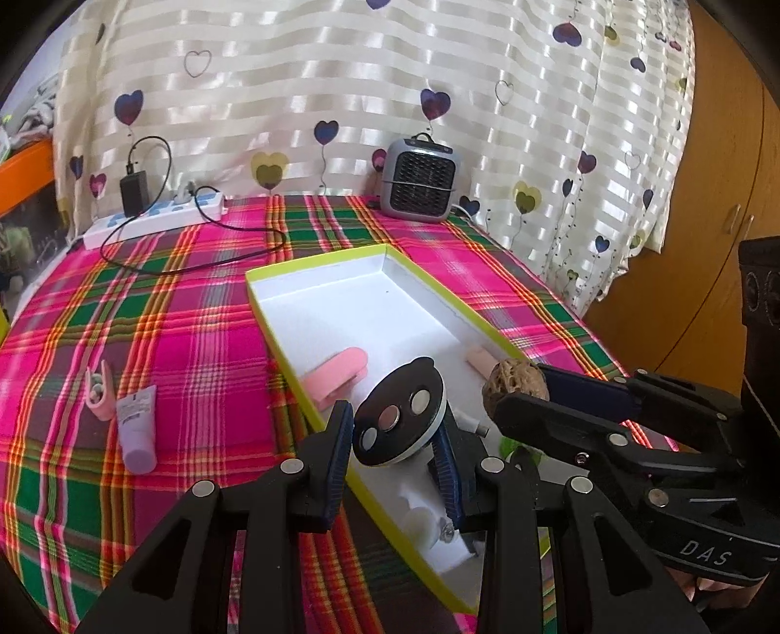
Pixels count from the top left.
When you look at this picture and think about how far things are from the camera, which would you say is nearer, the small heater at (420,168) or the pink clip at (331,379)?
The pink clip

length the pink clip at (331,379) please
About 4.4 cm

